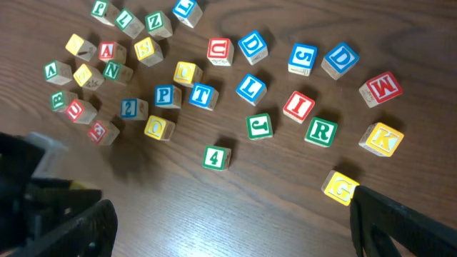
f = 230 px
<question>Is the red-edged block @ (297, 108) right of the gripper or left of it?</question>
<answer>right</answer>
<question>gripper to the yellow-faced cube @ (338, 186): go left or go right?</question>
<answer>right</answer>
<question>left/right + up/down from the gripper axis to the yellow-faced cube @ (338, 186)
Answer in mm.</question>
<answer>right by 132 and down by 105</answer>
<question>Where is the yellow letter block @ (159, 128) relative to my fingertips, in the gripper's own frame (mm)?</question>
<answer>left by 100, down by 72 and forward by 237</answer>
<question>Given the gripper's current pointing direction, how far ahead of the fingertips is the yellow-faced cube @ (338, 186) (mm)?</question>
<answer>147</answer>
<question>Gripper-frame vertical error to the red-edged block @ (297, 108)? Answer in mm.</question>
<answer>down by 28</answer>
